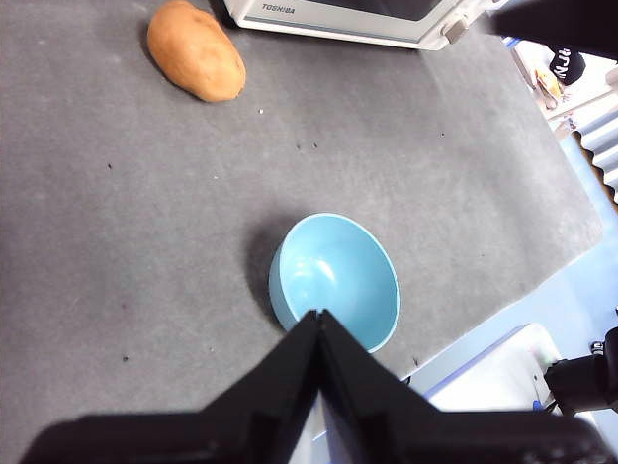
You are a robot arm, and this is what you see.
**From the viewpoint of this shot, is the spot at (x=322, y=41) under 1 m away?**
yes

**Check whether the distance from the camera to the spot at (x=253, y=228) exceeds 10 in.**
yes

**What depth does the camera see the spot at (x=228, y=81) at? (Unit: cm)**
Around 41 cm.

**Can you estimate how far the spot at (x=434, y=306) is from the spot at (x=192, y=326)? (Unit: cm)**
I'd say 27 cm.

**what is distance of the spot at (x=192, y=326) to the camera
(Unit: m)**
0.34 m or so.

